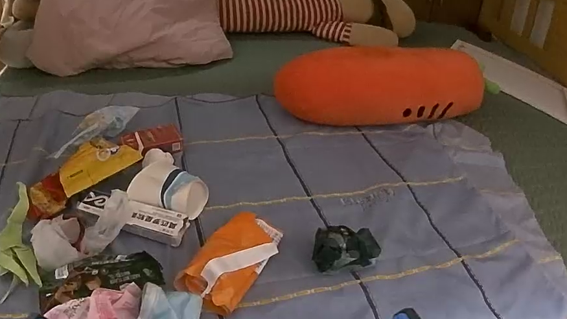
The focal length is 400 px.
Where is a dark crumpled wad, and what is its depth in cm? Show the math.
Location: (342, 249)
Edge pixels: (343, 226), (348, 270)
Size in pixels = √((348 − 343)² + (270 − 226)²) = 44 px
Real size ≈ 5.1 cm
Depth = focal length × real size ÷ size in pixels = 400 × 5.1 ÷ 44 = 46.4 cm
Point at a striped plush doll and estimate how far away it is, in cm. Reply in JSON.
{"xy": [313, 8], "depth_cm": 106.8}
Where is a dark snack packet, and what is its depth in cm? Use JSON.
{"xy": [100, 274], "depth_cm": 39.5}
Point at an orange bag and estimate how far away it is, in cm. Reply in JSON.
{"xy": [227, 261], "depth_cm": 40.1}
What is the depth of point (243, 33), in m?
1.095
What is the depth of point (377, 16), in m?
1.080
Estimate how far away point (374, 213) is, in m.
0.526
